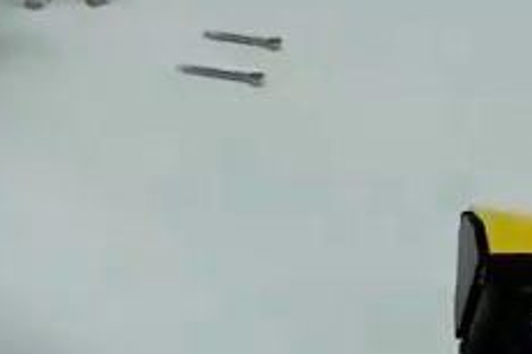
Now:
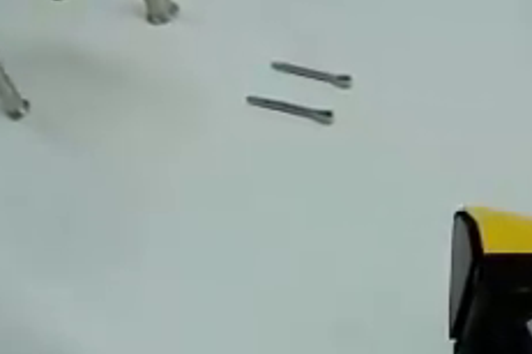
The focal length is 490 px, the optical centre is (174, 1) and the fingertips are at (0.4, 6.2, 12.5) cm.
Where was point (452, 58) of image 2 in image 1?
[385, 18]
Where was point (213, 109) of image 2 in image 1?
[149, 82]
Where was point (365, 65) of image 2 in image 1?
[296, 31]
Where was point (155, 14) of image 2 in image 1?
out of view
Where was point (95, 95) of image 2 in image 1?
[39, 78]
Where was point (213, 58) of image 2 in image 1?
[148, 33]
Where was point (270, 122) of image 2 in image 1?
[203, 90]
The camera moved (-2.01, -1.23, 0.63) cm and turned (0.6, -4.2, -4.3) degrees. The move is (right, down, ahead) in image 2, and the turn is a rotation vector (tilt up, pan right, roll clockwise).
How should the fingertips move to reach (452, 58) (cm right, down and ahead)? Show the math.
In image 1: (385, 18)
Lens distortion: too large to triangulate
Depth ≈ 24.6 cm
Right of the camera ≈ 15.8 cm
Down from the camera ≈ 3.3 cm
Offset = (right, down, depth) − fingertips = (15.8, 3.3, 24.6) − (0.4, 6.2, 12.5) = (15.4, -2.9, 12.1) cm
Would the fingertips close on that exact spot? no
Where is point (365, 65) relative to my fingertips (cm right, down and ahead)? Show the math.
In image 1: (296, 31)
Lens distortion: too large to triangulate
Depth ≈ 26.8 cm
Right of the camera ≈ 11.1 cm
Down from the camera ≈ 3.7 cm
Offset = (right, down, depth) − fingertips = (11.1, 3.7, 26.8) − (0.4, 6.2, 12.5) = (10.7, -2.5, 14.3) cm
Would the fingertips close on that exact spot? no
